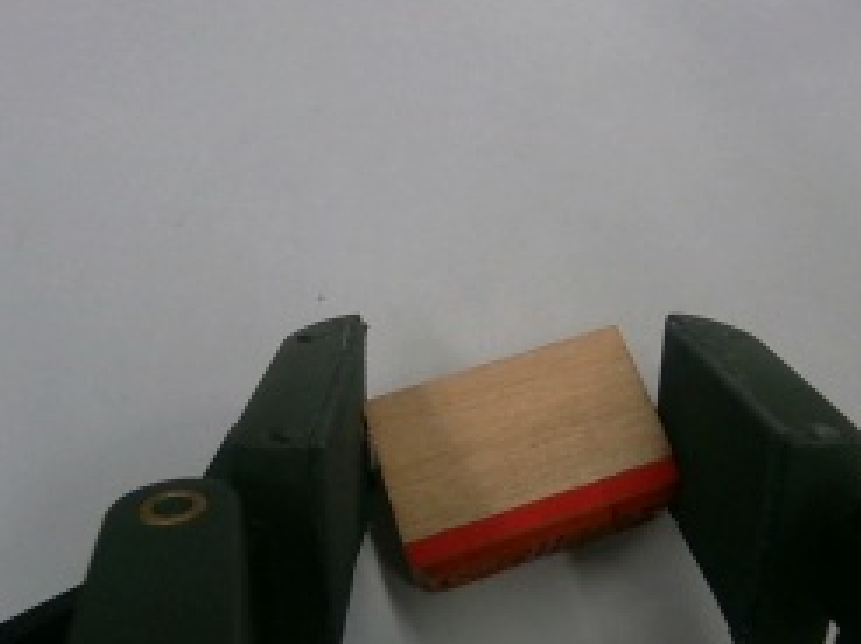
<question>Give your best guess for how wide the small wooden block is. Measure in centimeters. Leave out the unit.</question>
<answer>3.5</answer>
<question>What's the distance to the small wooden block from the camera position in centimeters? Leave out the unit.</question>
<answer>9.5</answer>
